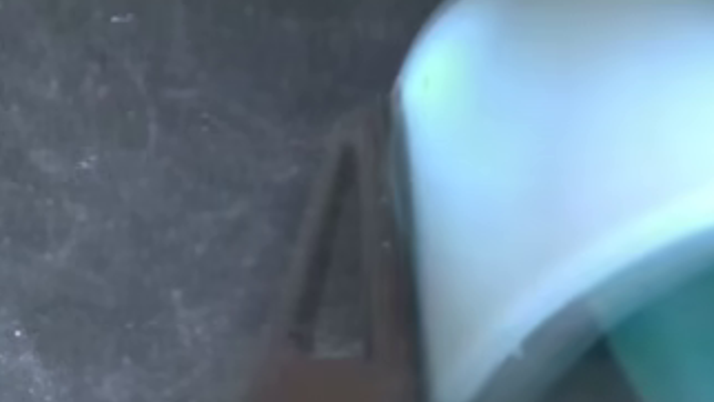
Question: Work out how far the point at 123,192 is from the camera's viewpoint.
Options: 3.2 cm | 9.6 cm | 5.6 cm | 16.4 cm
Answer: 16.4 cm

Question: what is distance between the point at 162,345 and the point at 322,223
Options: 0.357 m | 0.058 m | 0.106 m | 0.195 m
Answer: 0.058 m

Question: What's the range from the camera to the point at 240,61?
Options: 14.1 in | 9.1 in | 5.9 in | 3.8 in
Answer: 5.9 in

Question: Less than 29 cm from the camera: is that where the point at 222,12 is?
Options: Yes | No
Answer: Yes

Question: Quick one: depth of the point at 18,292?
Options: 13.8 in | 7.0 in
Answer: 7.0 in

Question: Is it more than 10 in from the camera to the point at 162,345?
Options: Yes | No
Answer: No

